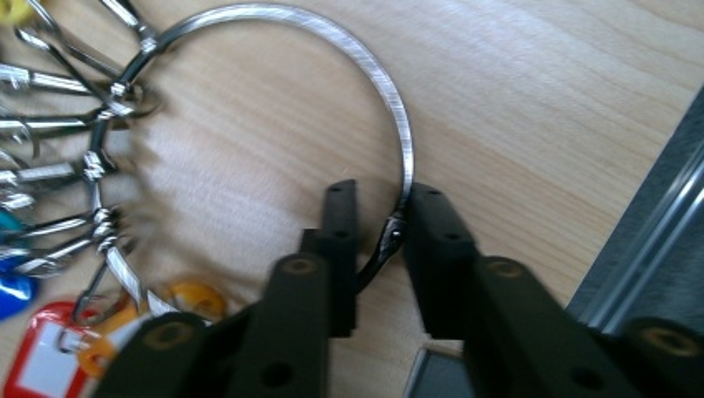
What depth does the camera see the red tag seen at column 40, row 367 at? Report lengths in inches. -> 4.3 in.
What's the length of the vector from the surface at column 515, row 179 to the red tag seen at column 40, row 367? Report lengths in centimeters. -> 15.6 cm.
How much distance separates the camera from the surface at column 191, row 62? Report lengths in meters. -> 0.098 m.
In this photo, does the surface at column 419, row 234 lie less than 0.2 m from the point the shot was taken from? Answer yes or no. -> Yes.
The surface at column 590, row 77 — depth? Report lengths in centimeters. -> 10.3 cm.
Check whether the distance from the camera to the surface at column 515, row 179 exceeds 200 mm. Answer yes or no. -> No.
